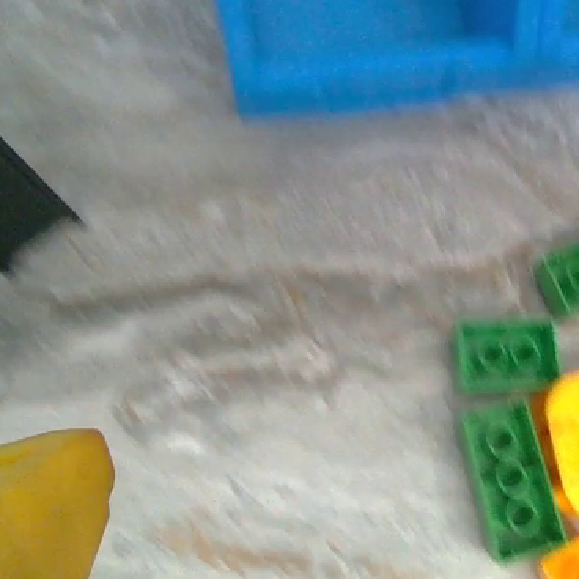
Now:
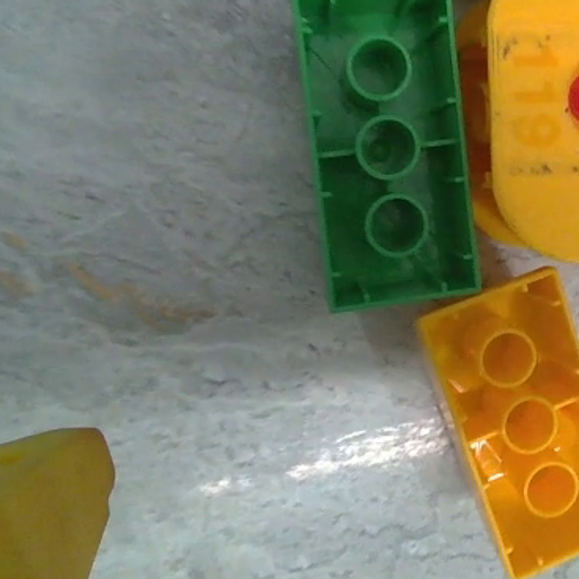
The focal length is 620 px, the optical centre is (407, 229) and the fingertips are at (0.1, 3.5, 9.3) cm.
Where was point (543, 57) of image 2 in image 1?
[573, 427]
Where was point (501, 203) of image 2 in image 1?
[569, 498]
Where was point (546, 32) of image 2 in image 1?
[572, 416]
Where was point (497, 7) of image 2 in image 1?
[548, 408]
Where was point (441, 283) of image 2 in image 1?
[547, 540]
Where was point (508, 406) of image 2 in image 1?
out of view
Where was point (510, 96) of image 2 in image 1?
[563, 448]
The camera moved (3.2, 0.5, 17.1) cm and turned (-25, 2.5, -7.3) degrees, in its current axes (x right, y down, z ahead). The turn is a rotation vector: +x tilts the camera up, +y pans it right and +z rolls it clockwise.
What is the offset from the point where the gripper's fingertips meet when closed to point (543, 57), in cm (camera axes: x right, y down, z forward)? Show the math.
Same point in image 1: (573, 427)
Lens distortion: small
With the camera's turn undone = (573, 427) rotated by (25, -2.5, 7.3) degrees = (529, 166)
Shift in y = 166 - 57 = 109 px
Pixels from centre = 166 - 229 = -63 px
Depth = (focal length * move down - pixels from centre * move ahead) / shift = (620 * 0.5 - (-63) * 17.1) / 109 = (310 - (-1077.3)) / 109 = 1387.3 / 109 = 12.7 cm
Right of the camera = (x - centre x) * depth / focal length = (543 - 407) * 12.7 / 620 = 2.8 cm
Down from the camera = (y - centre y) * depth / focal length = (57 - 229) * 12.7 / 620 = -3.5 cm
Offset = (right, down, depth) - fingertips = (2.8, -3.5, 12.7) - (0.1, 3.5, 9.3) = (2.7, -7.0, 3.4) cm
Between the fingers? no
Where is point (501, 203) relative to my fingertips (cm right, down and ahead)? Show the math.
Same point in image 1: (569, 498)
Lens distortion: small, but there's too little parallax to triangulate reliably
Estimated depth ≈ 11.9 cm
Right of the camera = (x - centre x) * depth / focal length = (501 - 407) * 11.9 / 620 = 1.8 cm
Down from the camera = (y - centre y) * depth / focal length = (203 - 229) * 11.9 / 620 = -0.5 cm
Offset = (right, down, depth) - fingertips = (1.8, -0.5, 11.9) - (0.1, 3.5, 9.3) = (1.7, -4.0, 2.6) cm
Between the fingers? no
